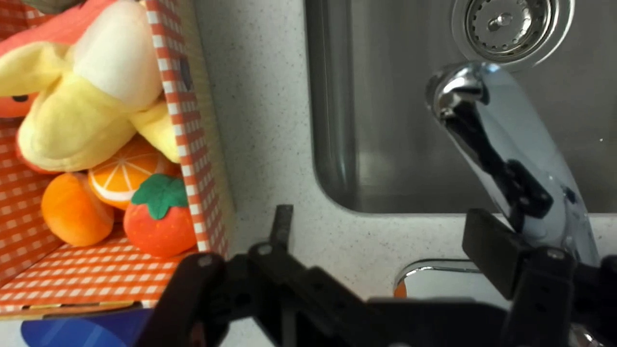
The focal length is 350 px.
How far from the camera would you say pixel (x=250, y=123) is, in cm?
28 centimetres.

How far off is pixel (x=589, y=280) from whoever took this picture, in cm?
11 centimetres.

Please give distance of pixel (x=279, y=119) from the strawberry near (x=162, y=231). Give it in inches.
5 inches.

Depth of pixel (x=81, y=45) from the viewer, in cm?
20 centimetres.

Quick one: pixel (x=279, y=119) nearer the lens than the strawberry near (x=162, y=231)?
No.

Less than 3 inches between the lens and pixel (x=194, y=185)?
No.

